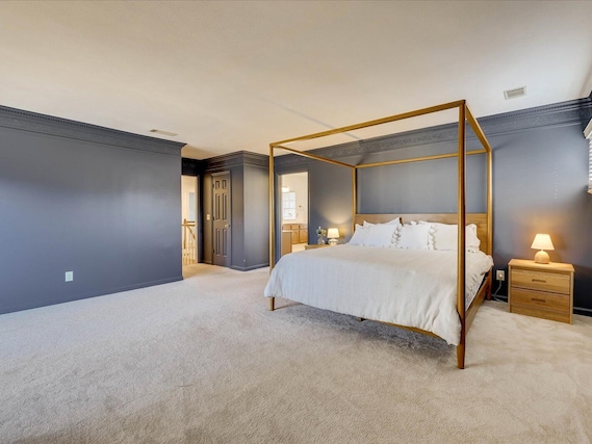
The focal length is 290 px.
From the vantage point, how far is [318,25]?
1994 millimetres

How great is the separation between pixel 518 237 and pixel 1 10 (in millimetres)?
5288

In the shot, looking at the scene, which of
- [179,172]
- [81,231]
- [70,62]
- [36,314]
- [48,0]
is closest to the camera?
[48,0]

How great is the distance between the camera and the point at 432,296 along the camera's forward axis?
2.35 meters

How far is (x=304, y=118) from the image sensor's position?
3907mm

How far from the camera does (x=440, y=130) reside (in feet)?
14.2

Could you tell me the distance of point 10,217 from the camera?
366 cm

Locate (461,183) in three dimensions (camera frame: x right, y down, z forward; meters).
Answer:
(1.24, -0.29, 2.19)

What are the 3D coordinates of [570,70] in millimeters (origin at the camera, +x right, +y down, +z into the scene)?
(2457, -1358, 2594)

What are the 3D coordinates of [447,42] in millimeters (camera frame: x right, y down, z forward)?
(1131, -1338, 2170)

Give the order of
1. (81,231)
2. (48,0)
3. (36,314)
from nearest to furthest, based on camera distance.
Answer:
(48,0), (36,314), (81,231)

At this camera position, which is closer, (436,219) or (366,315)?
(366,315)

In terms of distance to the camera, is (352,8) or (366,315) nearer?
(352,8)

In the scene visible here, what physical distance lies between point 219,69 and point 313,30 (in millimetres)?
965

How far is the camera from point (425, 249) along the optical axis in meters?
3.91

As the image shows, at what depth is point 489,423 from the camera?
63.4 inches

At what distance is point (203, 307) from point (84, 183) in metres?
2.52

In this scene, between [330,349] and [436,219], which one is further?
[436,219]

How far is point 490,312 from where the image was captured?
3.39 metres

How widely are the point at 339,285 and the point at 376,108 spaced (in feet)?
7.04

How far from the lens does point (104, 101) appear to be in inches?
132

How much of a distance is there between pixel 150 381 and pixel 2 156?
3518 millimetres

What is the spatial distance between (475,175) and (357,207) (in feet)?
6.14
